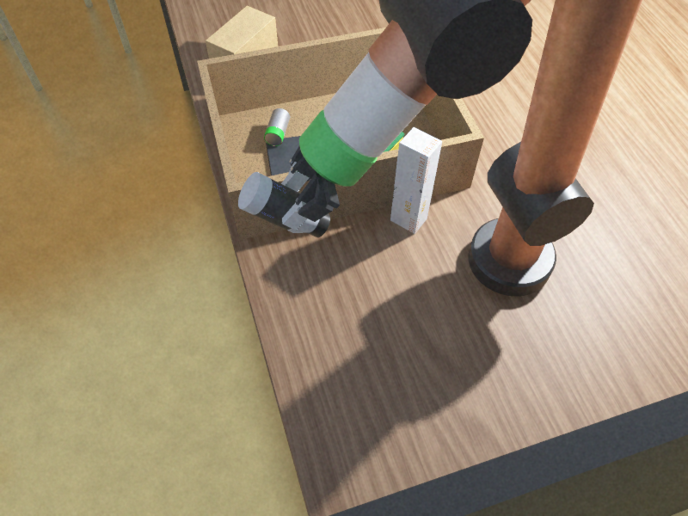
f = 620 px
Question: distance the bottle at pixel <275, 204> and the box at pixel <414, 179>
I need it in millimeters. A rough figure will do. Leave out the unit.
Answer: 319

Question: For this image, determine the depth of the box at pixel <414, 179>. I need it in millimeters. A rough figure will do. Leave out the unit.
Answer: 900

Question: Need the farther of the battery at pixel <277, 127> and the bottle at pixel <275, 204> from the camera.
Answer: battery

Question: Who's farther from the camera here, the spot at pixel <51, 58> or the spot at pixel <592, 453>?
Answer: spot at pixel <51, 58>

